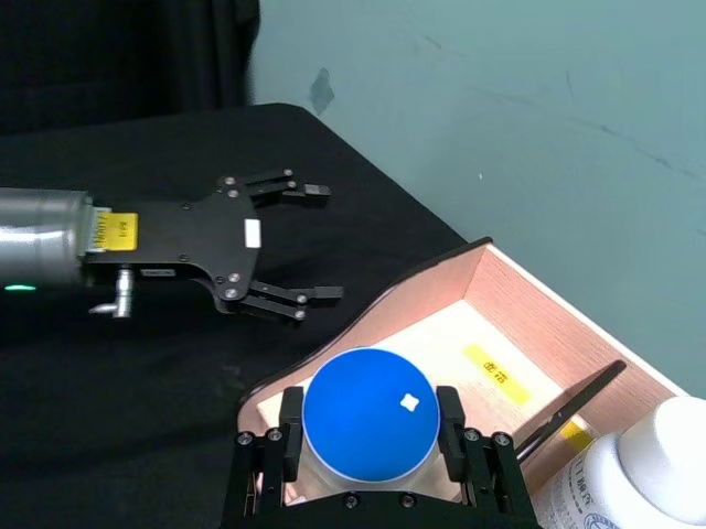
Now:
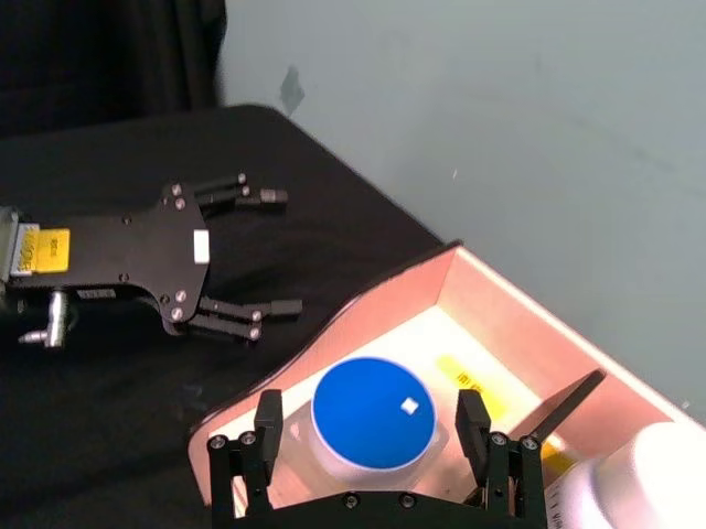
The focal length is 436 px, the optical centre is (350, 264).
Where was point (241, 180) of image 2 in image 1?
[286, 174]
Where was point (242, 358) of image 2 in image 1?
[280, 340]
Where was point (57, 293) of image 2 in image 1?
[124, 270]
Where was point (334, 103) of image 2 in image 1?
[364, 104]
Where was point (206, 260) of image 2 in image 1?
[257, 246]
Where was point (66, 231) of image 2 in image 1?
[134, 215]
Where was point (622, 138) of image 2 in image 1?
[648, 146]
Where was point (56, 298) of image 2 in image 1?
[123, 274]
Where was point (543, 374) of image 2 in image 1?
[566, 365]
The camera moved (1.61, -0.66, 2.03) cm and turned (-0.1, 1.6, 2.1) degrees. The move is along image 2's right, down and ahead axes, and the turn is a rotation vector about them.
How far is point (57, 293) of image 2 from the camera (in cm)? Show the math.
Match in image 1: (124, 270)
Lens distortion: small
With the camera's turn undone = (124, 270) rotated by (0.1, -1.6, -2.1) degrees = (109, 278)
Shift in x = 109 - 57 = 52 px
Pixels from centre = 109 - 350 = -241 px
Depth = (focal length * move right - pixels from centre * move ahead) / shift = (436 * 1.61 - (-241) * 2.03) / 52 = (701.96 - (-489.23)) / 52 = 1191.19 / 52 = 22.9 cm
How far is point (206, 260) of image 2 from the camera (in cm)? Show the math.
Match in image 1: (257, 246)
Lens distortion: small
With the camera's turn undone = (257, 246) rotated by (0.1, -1.6, -2.1) degrees = (244, 249)
Shift in x = 244 - 206 = 38 px
Pixels from centre = 244 - 350 = -106 px
Depth = (focal length * move right - pixels from centre * move ahead) / shift = (436 * 1.61 - (-106) * 2.03) / 38 = (701.96 - (-215.18)) / 38 = 917.14 / 38 = 24.1 cm
